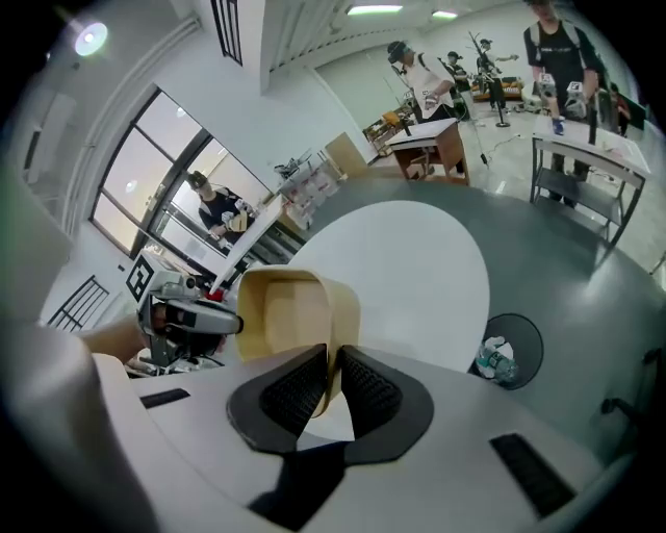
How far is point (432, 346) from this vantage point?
155 millimetres

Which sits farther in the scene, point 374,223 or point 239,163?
point 239,163

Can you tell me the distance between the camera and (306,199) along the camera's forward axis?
8.979 ft

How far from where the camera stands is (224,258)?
134.02 inches

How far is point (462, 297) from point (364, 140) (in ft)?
13.699

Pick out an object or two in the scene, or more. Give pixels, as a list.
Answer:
- crumpled clear bottle (496, 359)

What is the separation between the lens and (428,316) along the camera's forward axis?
0.180 m

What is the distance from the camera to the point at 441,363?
13.7 cm

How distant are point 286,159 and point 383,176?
1976 millimetres

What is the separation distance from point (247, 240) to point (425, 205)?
0.992 metres

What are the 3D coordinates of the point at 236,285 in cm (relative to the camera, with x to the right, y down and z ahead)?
(-235.6, 38.9, 348.5)

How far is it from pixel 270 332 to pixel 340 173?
3.717m

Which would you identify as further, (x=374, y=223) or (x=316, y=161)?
(x=316, y=161)

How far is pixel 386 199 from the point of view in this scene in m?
1.572

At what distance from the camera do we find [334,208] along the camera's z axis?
90.31 inches

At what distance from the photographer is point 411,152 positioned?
1.407m

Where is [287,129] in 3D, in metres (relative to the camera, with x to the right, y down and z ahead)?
(-0.896, -2.730, 2.419)

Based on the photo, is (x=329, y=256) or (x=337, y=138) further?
(x=337, y=138)
